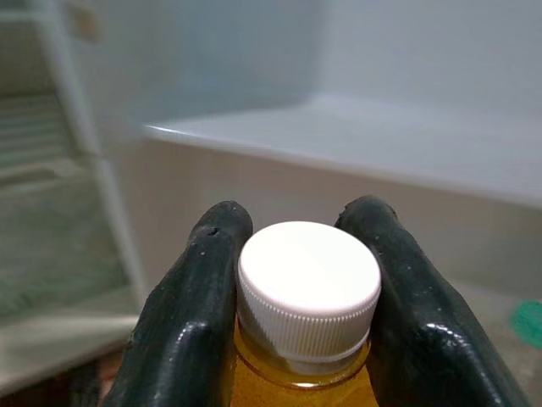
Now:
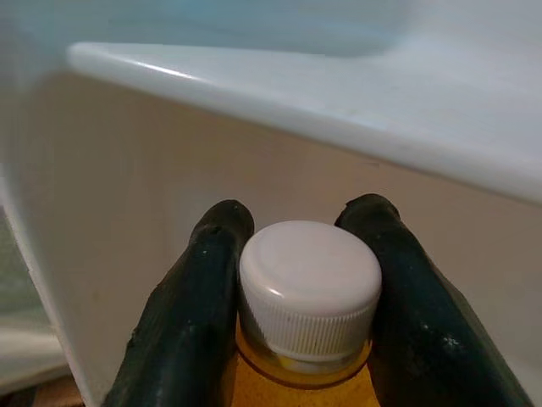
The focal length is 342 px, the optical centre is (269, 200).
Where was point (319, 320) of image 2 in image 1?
moved
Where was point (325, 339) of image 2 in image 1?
on the gripper
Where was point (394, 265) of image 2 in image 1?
on the gripper
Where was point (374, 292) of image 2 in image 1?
on the gripper
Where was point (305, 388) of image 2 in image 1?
moved
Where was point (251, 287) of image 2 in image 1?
moved
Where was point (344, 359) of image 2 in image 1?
on the gripper
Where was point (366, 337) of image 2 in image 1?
on the gripper
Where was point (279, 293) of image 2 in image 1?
moved
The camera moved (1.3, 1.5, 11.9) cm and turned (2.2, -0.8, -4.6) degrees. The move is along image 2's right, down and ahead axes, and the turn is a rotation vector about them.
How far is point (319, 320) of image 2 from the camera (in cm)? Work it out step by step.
Match in image 1: it moved, so can't triangulate
Depth ~ 5.7 cm
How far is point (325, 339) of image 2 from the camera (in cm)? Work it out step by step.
Match in image 1: it moves with the camera, so can't triangulate
Depth ~ 5.9 cm
